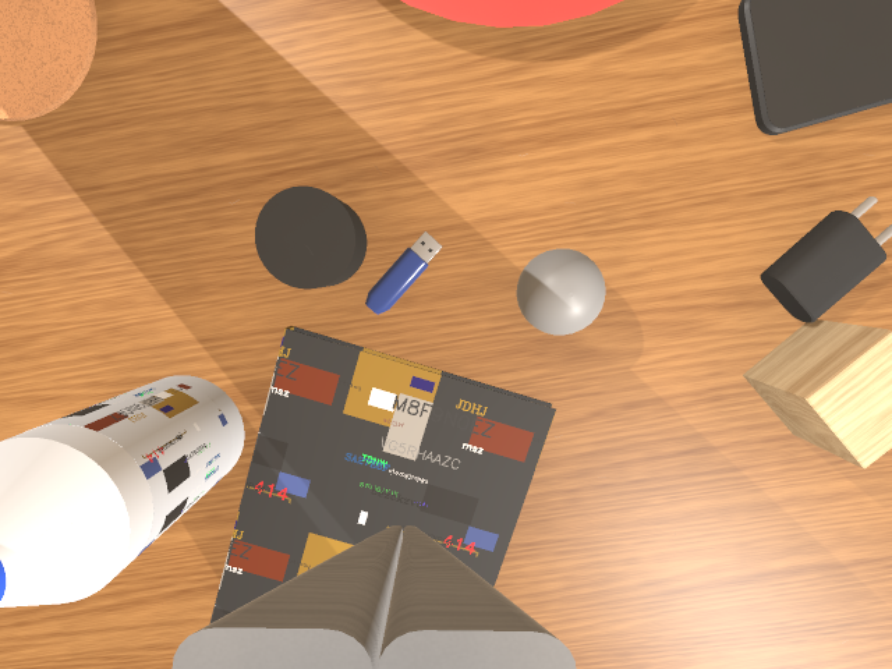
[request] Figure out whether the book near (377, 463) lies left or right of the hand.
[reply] Left
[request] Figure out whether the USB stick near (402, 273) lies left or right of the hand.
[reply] Left
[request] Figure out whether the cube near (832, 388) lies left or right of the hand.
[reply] Right
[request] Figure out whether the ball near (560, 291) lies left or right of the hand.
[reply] Right
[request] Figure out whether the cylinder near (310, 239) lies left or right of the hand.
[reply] Left
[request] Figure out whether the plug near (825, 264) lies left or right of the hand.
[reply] Right
